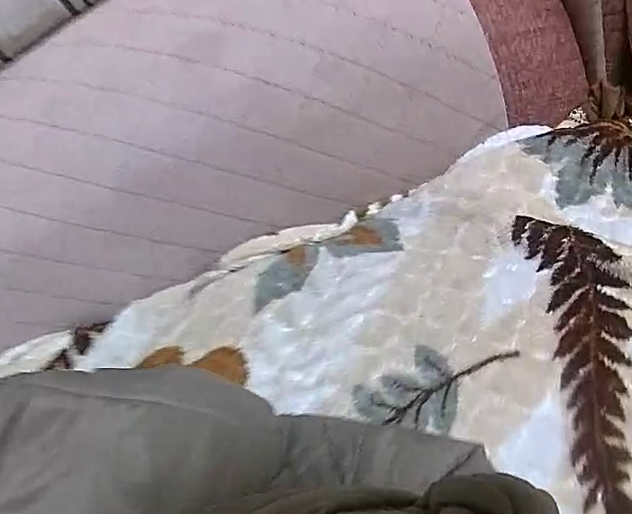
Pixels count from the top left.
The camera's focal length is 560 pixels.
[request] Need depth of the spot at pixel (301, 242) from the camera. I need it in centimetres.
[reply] approximately 40.8 centimetres
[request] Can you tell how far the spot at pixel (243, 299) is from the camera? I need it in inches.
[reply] approximately 14.7 inches
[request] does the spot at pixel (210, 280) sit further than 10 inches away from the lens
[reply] yes
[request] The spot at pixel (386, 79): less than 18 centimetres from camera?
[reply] no
